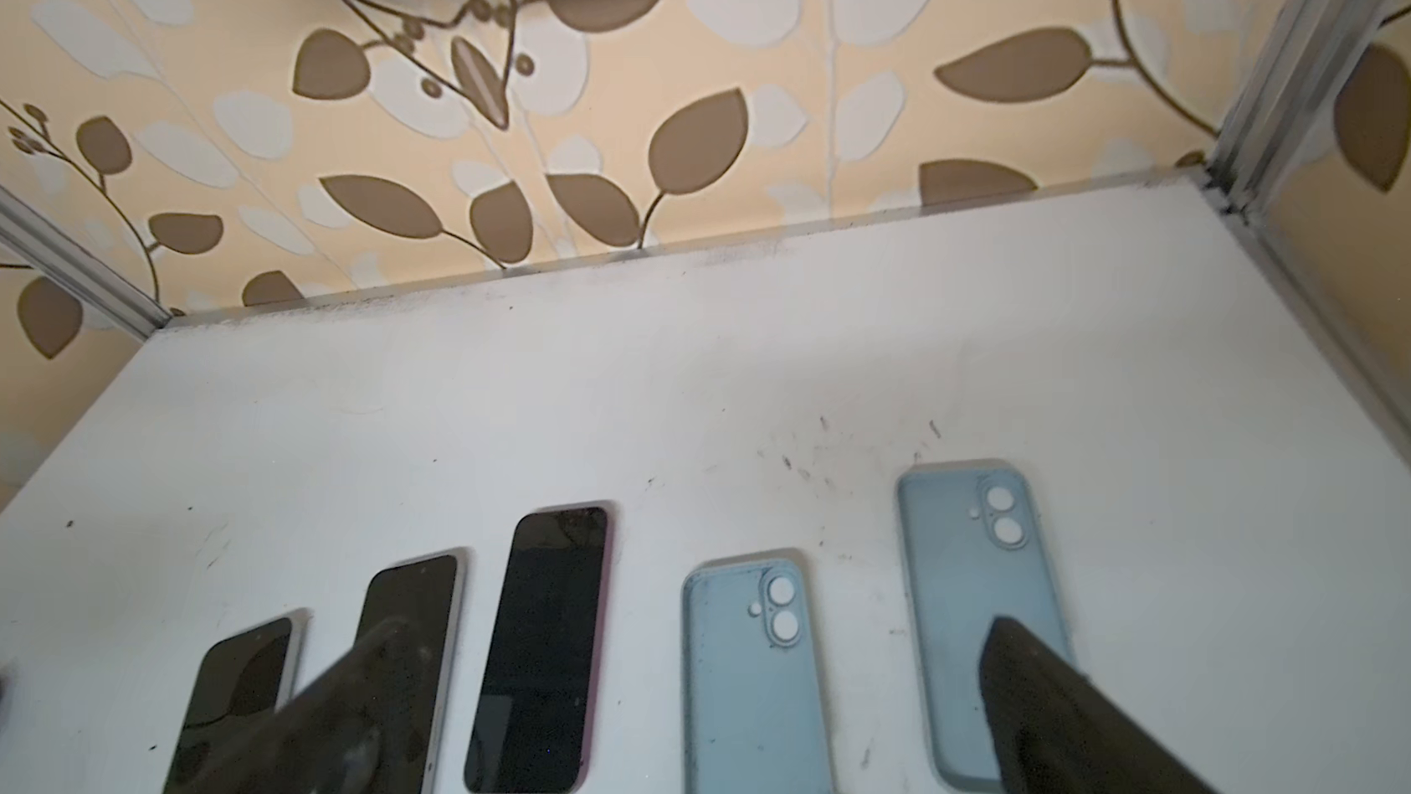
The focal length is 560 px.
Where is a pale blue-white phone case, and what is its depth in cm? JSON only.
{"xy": [757, 775], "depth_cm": 27.9}
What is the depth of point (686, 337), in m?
0.47
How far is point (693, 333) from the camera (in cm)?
47.5
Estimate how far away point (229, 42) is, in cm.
46.7
